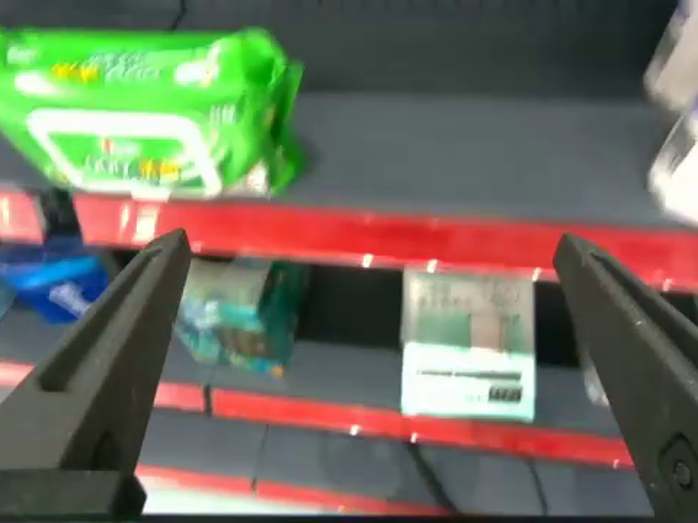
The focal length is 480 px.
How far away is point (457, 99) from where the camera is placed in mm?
417

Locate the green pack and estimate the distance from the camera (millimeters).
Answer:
[130, 109], 283 millimeters

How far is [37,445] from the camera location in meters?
0.067

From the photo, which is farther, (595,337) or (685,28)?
(685,28)

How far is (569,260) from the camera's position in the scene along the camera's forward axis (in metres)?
0.121

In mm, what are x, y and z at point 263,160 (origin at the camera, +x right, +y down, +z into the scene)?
(-57, -68, 319)

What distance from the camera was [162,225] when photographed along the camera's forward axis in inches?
14.53

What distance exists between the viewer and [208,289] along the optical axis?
0.556 m

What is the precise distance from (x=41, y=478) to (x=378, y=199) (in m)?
0.294

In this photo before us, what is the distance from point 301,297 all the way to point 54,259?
0.344 metres

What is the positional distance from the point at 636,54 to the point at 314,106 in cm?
29.9

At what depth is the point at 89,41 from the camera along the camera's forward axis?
0.314 metres

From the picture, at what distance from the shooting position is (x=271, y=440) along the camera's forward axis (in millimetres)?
983

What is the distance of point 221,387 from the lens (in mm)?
689

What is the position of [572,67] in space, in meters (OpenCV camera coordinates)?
(0.201, -0.176, 0.437)

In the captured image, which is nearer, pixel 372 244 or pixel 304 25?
pixel 372 244

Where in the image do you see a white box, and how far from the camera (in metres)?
(464, 342), 0.633 metres

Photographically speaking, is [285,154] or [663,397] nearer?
[663,397]

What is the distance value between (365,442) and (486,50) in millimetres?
770
